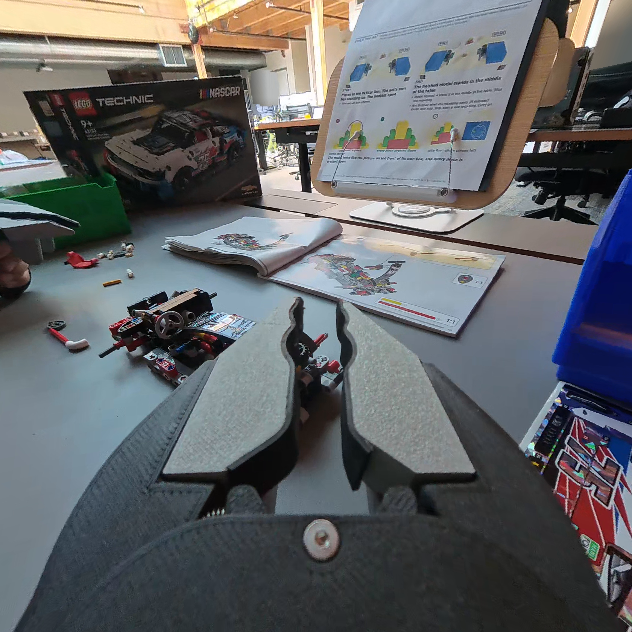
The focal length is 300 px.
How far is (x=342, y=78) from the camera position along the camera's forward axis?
55.0cm

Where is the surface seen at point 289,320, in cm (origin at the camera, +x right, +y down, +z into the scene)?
(-1.0, 0.2, 11.6)

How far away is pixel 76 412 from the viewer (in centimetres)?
24.4

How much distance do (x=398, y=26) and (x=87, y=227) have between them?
0.66m

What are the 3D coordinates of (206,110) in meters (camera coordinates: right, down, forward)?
(-0.261, -0.489, 0.760)

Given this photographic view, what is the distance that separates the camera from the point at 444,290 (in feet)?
1.14

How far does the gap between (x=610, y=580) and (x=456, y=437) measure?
14.5 cm

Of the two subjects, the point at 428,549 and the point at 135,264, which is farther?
the point at 135,264

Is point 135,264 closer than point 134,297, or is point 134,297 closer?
point 134,297

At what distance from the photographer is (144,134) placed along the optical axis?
2.480 feet

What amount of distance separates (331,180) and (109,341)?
1.422ft

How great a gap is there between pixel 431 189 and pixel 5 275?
59.4cm

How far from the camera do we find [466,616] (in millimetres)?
39

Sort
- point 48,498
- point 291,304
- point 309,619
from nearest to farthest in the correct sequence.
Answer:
point 309,619 < point 291,304 < point 48,498

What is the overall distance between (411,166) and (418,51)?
0.563 feet

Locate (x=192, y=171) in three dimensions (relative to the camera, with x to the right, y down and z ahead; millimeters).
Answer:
(-321, -373, 818)

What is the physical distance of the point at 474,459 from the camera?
65 mm

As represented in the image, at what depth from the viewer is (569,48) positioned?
1160 millimetres

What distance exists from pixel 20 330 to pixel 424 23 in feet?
2.29

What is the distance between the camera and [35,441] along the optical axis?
0.22m

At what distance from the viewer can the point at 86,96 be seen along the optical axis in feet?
2.28

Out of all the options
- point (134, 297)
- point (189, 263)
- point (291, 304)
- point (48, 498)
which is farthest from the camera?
point (189, 263)

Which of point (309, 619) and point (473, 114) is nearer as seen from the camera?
point (309, 619)
